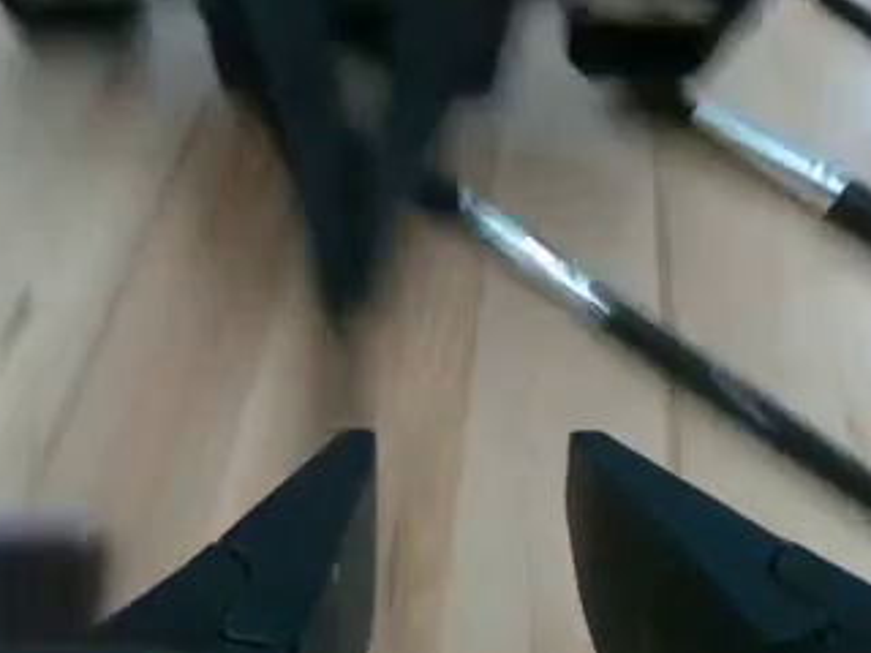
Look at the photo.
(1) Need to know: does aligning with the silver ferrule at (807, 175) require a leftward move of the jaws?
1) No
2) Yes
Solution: 1
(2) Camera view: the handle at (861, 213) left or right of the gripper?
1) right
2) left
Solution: 1
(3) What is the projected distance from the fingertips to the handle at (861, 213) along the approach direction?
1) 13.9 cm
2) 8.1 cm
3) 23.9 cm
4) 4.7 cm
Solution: 1
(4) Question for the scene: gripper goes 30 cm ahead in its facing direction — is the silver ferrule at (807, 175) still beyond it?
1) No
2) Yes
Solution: 1
